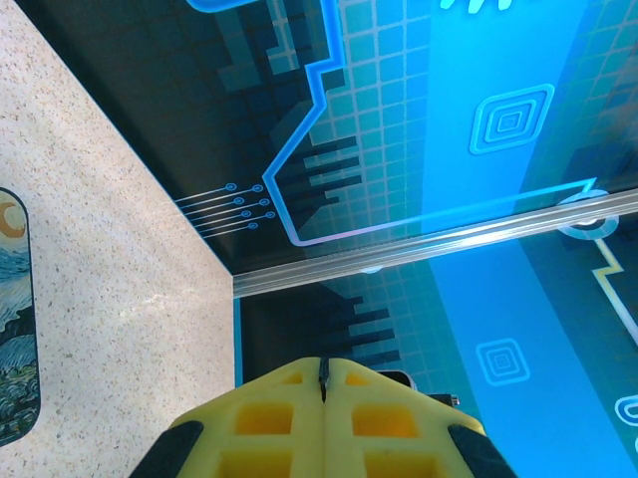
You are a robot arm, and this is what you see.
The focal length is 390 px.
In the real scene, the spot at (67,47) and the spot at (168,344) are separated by 35.9 cm, point to point.
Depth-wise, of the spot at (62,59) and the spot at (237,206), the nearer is the spot at (62,59).
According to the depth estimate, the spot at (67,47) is 41.1 cm from the camera.
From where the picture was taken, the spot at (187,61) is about 44.9 cm away.
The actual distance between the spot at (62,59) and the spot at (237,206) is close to 32.2 cm.
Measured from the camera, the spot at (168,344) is 49.4 cm away.
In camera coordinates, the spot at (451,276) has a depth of 79.3 cm.
